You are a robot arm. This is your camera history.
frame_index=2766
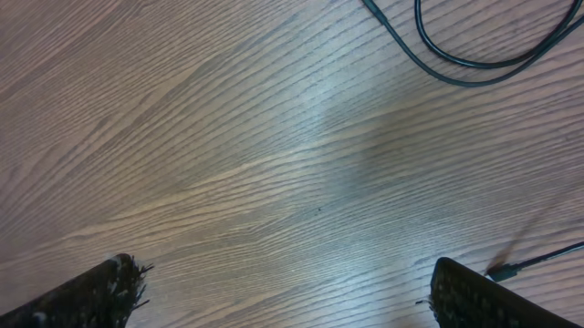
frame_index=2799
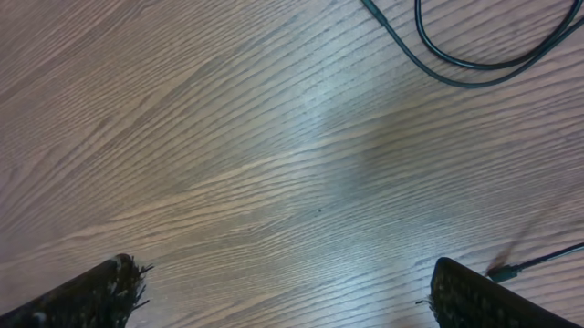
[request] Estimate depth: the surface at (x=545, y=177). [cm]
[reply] Looks like 27.3 centimetres.
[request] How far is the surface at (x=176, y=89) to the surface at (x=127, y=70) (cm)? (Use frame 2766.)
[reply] That's roughly 6.7 centimetres.
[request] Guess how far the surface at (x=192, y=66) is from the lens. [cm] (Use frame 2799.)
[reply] The surface at (x=192, y=66) sits about 32.6 centimetres away.
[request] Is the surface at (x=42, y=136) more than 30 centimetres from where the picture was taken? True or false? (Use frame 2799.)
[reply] True
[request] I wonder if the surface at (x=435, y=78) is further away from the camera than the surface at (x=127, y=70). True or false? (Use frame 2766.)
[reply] False
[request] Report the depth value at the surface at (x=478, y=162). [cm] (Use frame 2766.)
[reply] 28.3 centimetres.
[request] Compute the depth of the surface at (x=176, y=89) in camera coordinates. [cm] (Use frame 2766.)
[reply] That's 33.6 centimetres.
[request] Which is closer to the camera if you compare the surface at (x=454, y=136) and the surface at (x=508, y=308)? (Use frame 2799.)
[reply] The surface at (x=508, y=308) is the nearer one.
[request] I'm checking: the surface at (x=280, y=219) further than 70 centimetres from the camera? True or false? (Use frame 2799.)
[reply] False
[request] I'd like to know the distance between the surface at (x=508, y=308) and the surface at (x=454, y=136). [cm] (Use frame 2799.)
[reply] My estimate is 25.2 centimetres.
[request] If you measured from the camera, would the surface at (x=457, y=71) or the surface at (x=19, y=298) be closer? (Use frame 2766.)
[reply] The surface at (x=457, y=71), it seems.
